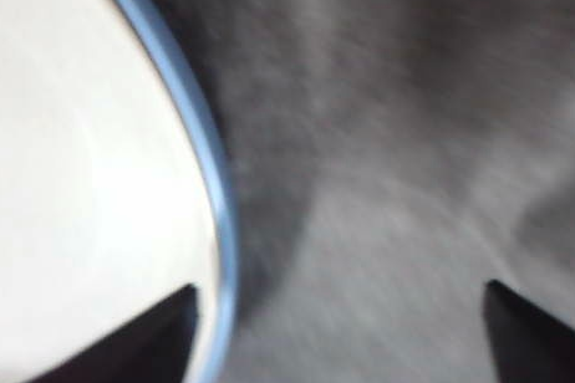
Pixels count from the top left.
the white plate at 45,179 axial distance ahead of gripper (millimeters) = 36
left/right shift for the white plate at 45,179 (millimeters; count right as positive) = -80
